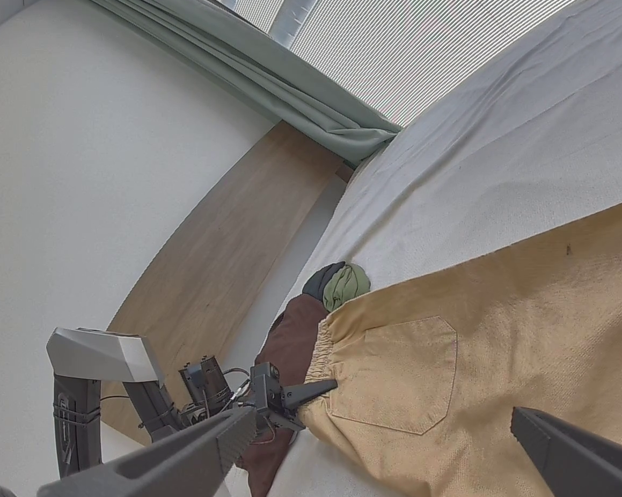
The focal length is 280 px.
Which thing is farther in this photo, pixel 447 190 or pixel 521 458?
pixel 447 190

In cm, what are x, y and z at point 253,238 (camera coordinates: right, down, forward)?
(-23.1, -3.9, 114.1)

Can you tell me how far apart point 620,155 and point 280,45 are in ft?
4.315

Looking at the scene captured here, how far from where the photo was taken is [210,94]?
1346mm

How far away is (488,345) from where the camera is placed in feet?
0.658

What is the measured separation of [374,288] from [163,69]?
5.131 feet

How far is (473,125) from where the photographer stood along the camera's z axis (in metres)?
0.515

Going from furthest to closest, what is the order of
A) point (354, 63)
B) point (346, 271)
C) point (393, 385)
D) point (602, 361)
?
point (354, 63) → point (346, 271) → point (393, 385) → point (602, 361)

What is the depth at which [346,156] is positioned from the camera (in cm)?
136.5

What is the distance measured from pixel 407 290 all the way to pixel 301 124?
1.195 meters

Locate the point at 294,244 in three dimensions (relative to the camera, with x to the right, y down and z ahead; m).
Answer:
(-0.071, -0.018, 1.203)

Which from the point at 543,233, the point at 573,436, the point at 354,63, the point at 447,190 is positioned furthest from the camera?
the point at 354,63

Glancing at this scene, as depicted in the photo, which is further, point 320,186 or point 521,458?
point 320,186

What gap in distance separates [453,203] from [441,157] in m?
0.196

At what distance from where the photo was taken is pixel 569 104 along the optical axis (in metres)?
0.272

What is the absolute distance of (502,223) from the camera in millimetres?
285

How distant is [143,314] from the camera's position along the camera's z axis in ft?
2.930

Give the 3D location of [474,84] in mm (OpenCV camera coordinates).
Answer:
(494, -548, 730)

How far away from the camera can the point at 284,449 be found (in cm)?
41.4

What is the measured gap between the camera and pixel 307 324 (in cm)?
57.6

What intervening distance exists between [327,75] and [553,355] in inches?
55.17

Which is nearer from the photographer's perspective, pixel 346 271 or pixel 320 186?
pixel 346 271

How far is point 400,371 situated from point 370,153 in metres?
1.201
